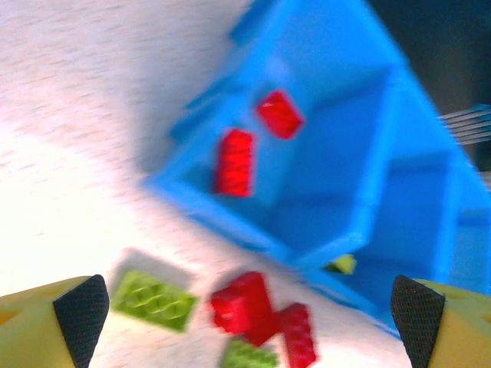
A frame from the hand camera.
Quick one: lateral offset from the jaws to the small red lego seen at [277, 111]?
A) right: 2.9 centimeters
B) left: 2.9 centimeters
A
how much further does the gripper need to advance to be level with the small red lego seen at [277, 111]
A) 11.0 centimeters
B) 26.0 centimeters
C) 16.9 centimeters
B
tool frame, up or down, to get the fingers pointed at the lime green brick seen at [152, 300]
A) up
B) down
B
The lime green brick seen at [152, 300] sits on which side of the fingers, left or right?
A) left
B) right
A
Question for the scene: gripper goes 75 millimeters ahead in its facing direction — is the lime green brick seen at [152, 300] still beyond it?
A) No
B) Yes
B
